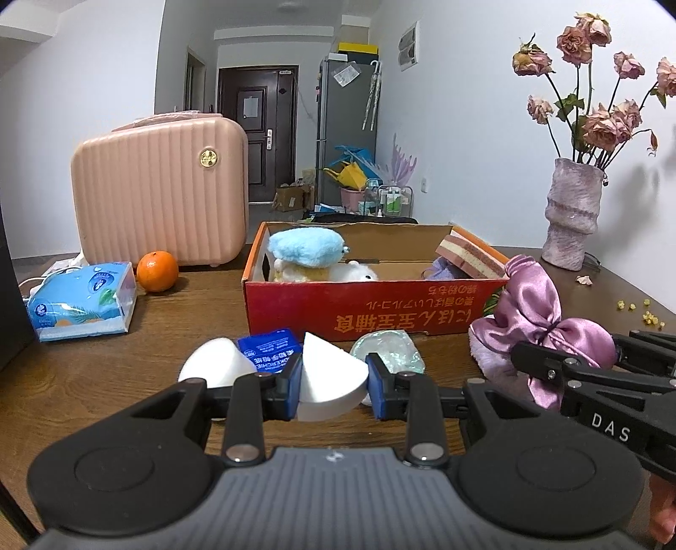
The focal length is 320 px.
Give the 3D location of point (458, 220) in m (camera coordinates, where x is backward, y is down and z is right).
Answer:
(-1.489, -0.314, 0.612)

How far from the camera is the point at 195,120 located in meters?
0.381

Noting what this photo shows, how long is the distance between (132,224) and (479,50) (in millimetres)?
1520

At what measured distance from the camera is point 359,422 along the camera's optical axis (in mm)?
230

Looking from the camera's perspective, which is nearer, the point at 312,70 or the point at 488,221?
the point at 488,221

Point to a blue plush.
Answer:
[306, 248]

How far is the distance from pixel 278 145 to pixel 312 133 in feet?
1.737

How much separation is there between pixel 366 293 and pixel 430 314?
0.078 metres

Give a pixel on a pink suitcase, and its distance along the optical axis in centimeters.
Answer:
(161, 195), 40.8 centimeters

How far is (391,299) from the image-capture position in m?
0.308

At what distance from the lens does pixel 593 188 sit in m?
0.477

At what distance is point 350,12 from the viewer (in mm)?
2605

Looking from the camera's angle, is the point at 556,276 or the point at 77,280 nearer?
the point at 77,280

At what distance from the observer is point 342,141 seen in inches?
110.33

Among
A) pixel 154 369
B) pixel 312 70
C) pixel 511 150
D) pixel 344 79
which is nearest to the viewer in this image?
pixel 154 369

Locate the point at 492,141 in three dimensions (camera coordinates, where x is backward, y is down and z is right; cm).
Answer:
(-113.0, -59.8, 66.2)

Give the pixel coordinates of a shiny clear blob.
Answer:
[389, 349]

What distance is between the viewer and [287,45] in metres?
3.564

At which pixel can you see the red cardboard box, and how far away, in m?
[372,307], 0.310 m

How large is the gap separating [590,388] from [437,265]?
1.175ft

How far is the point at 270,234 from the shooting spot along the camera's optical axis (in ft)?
1.616

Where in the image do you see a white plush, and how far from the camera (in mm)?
(353, 271), 372 mm

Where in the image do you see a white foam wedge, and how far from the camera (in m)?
(332, 385), 0.134 m
